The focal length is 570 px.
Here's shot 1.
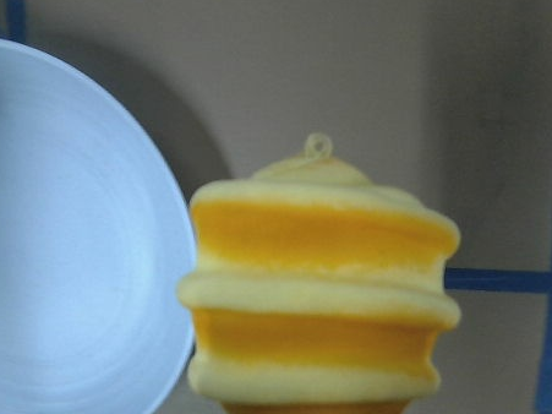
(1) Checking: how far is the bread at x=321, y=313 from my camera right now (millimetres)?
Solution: About 109 millimeters.
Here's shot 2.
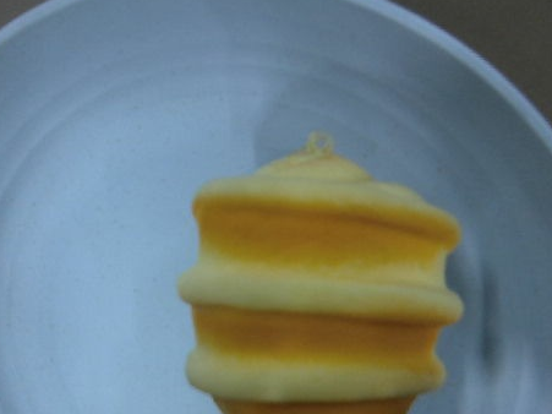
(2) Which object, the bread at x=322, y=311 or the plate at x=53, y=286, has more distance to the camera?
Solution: The plate.
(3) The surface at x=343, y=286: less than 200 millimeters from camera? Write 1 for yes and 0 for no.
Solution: 1
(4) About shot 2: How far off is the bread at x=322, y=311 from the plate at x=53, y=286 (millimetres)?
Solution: About 110 millimeters.
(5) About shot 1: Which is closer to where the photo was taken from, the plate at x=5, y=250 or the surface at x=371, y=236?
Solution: The surface at x=371, y=236.
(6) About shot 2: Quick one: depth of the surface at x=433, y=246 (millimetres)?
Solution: About 121 millimeters.
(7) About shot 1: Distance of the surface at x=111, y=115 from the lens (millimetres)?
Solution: About 257 millimeters.
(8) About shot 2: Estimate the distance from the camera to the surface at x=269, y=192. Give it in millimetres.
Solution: About 111 millimeters.
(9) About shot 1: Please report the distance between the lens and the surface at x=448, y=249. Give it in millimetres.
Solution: About 148 millimeters.
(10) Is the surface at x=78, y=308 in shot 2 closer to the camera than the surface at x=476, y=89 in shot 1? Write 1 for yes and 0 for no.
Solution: 1
